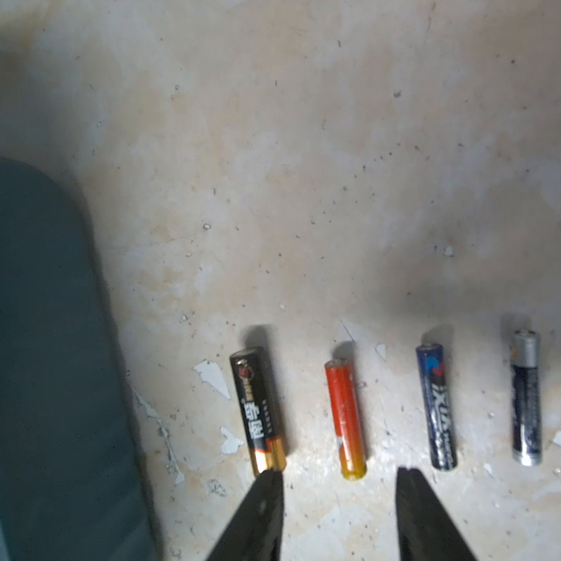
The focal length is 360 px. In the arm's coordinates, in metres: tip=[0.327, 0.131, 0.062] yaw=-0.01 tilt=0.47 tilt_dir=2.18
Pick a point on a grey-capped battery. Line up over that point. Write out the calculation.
Grey-capped battery: at (526, 415)
Where the gripper would land: (373, 410)
Error right in the picture ≈ 0.052 m
Error up in the picture ≈ 0.009 m
Picture right, in the arm's axes = (cos(yaw), sin(yaw)) = (cos(-0.01), sin(-0.01)) = (1.000, -0.010)
Picture up, in the arm's axes = (-sin(yaw), cos(yaw)) = (0.010, 1.000)
Move = error right × picture right + error up × picture up = 0.052 × (1.000, -0.010) + 0.009 × (0.010, 1.000) = (0.052, 0.008) m
Goal = tip + move = (0.327, 0.131) + (0.052, 0.008) = (0.379, 0.139) m
Distance to move = √(0.052² + 0.008²) = 0.053 m
Lined up already (within 0.02 m)? 0.053 ≥ 0.02, so no
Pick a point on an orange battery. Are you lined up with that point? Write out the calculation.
Orange battery: at (339, 368)
Where the gripper would land: (373, 410)
Error right in the picture ≈ -0.012 m
Error up in the picture ≈ 0.018 m
Picture right, in the arm's axes = (cos(yaw), sin(yaw)) = (cos(-0.01), sin(-0.01)) = (1.000, -0.010)
Picture up, in the arm's axes = (-sin(yaw), cos(yaw)) = (0.010, 1.000)
Move = error right × picture right + error up × picture up = -0.012 × (1.000, -0.010) + 0.018 × (0.010, 1.000) = (-0.012, 0.018) m
Goal = tip + move = (0.327, 0.131) + (-0.012, 0.018) = (0.315, 0.149) m
Distance to move = √((-0.012)² + 0.018²) = 0.022 m
Lined up (within 0.02 m)? 0.022 ≥ 0.02, so no
